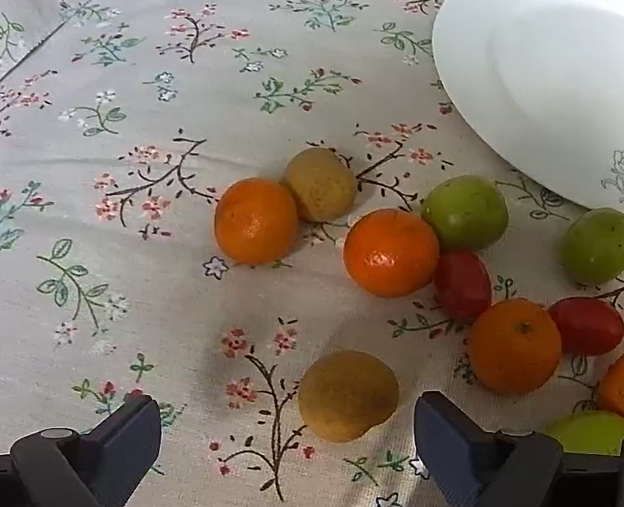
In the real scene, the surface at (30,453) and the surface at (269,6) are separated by 30.7cm, point to point.
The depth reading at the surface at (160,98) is 27.7cm.
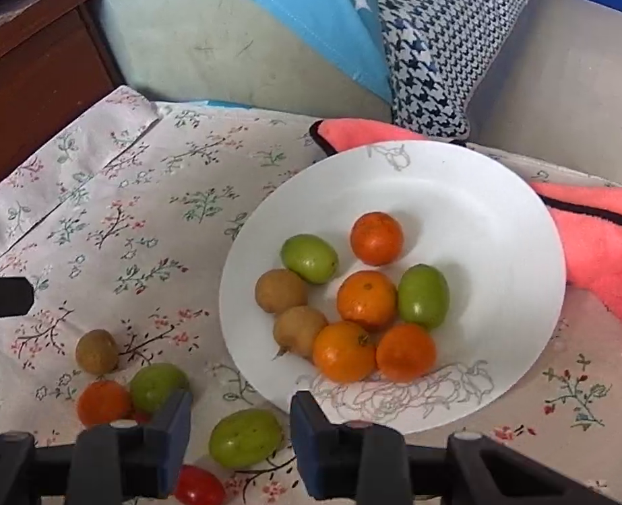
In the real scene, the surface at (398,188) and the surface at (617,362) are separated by 17.8cm, point to point.
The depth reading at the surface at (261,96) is 48.3cm.
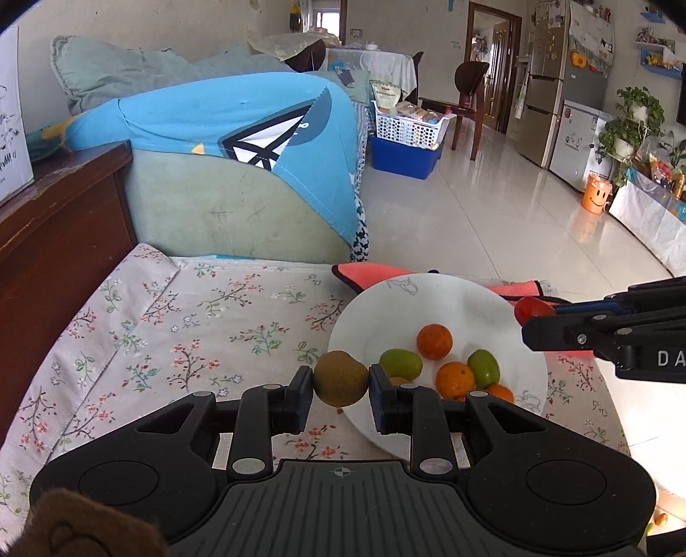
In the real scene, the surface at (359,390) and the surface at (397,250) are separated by 96.4cm, point to point.
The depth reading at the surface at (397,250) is 106.7cm.
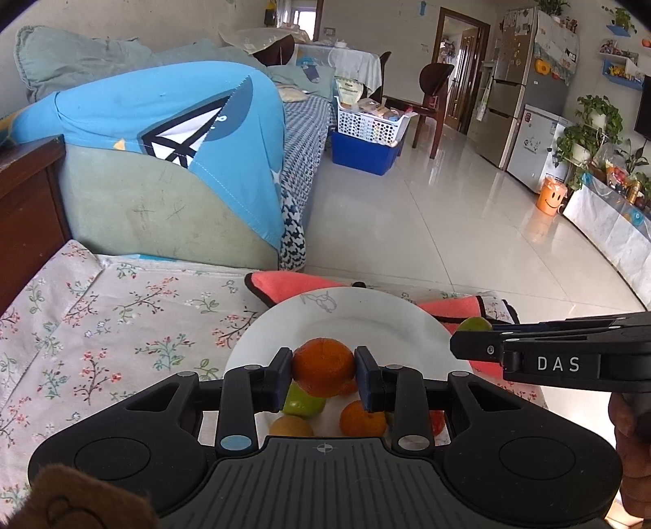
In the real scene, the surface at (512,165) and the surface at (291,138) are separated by 254.4cm, point to point.
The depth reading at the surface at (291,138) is 72.1cm.
